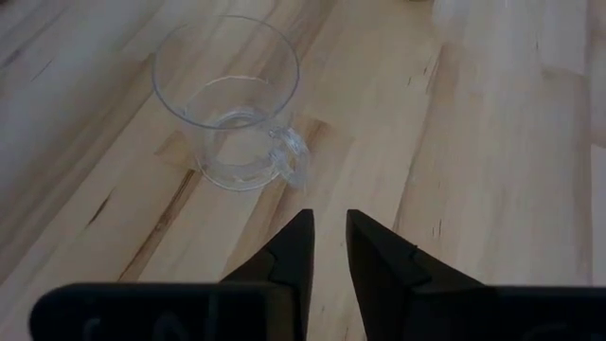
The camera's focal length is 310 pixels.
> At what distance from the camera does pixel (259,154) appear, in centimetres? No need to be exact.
23
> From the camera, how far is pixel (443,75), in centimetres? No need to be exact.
27
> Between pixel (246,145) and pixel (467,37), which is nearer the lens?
pixel (246,145)
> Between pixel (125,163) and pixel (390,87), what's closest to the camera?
pixel (125,163)
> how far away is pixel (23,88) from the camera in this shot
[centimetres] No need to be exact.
23
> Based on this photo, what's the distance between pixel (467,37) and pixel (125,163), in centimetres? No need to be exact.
32
